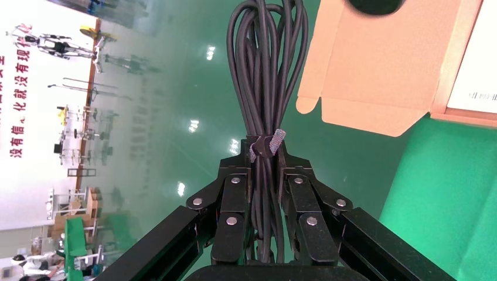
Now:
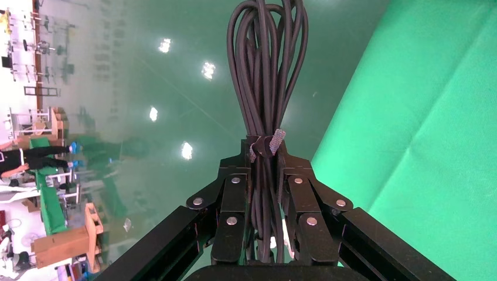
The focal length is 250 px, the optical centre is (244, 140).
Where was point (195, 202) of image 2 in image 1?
on the gripper
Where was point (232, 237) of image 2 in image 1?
on the gripper
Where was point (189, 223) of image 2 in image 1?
on the gripper
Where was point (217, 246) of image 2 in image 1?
on the gripper
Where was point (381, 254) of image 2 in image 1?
on the gripper
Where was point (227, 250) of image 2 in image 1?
on the gripper
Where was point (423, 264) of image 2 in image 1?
on the gripper
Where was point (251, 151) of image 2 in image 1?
on the gripper
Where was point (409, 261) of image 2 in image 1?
on the gripper
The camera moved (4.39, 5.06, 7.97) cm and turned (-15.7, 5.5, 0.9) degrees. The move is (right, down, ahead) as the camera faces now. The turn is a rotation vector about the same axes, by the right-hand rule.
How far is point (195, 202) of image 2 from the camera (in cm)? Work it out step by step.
Same point in image 1: it moves with the camera, so can't triangulate
Depth by eye ≈ 10.4 cm
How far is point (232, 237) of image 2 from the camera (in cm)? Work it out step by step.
Same point in image 1: it moves with the camera, so can't triangulate
Depth by eye ≈ 8.4 cm
